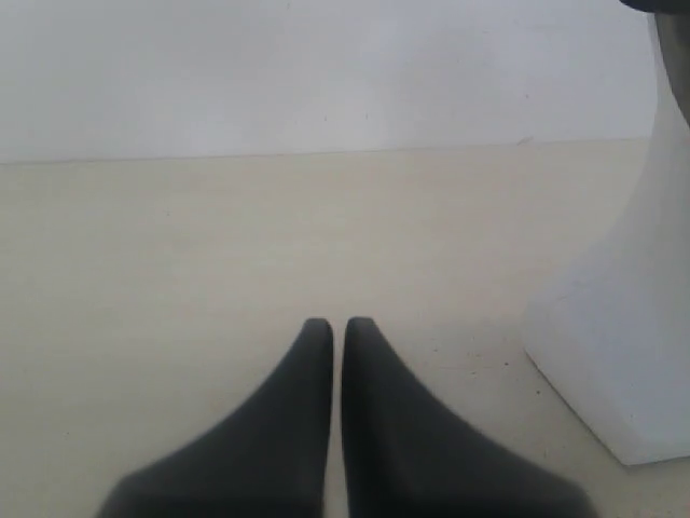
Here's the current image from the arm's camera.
Q: Depth-wise, which is further back, the spot at (x=288, y=243) or the spot at (x=495, y=305)?
A: the spot at (x=288, y=243)
Q: Depth-wise, which is further back, the spot at (x=196, y=308) or the spot at (x=58, y=218)?
A: the spot at (x=58, y=218)
Q: Depth-wise, which is further back, the spot at (x=471, y=183) or the spot at (x=617, y=432)?
A: the spot at (x=471, y=183)
Q: What depth would a depth sensor at the camera report for the spot at (x=491, y=135)?
A: Approximately 68 centimeters.
Q: Estimate the distance that separates the spot at (x=288, y=243) and the spot at (x=196, y=308).
A: I get 11 centimeters.
Q: Estimate, in the real 3D scene, the distance from the spot at (x=58, y=218) to the spot at (x=471, y=183).
A: About 44 centimeters.
